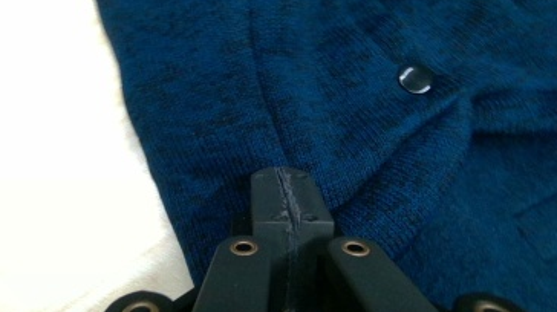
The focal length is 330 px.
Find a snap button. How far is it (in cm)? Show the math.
Pixel: (416, 81)
Opposite edges: (398, 76), (433, 83)
Size in the image = √((433 - 398)² + (83 - 76)²) = 36 px
Physical size ≈ 1.2 cm
Depth = focal length · physical size / size in the image = 330 · 1.2 / 36 = 11.0 cm
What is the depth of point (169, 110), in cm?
10.1
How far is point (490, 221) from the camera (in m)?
0.10
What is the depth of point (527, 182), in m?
0.11
